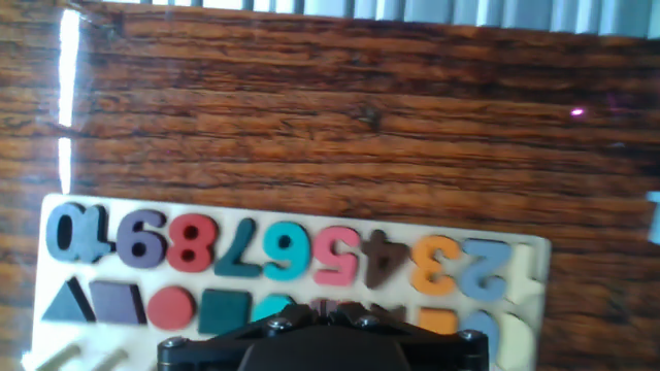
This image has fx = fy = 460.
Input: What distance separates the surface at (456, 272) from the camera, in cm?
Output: approximately 36.7 cm
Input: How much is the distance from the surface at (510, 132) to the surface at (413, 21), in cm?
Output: approximately 11.7 cm
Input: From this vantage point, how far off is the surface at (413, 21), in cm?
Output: approximately 36.5 cm
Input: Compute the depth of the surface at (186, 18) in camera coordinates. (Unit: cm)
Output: approximately 36.4 cm
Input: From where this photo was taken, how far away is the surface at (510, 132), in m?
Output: approximately 0.370 m
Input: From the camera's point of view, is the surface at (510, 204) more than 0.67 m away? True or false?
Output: false
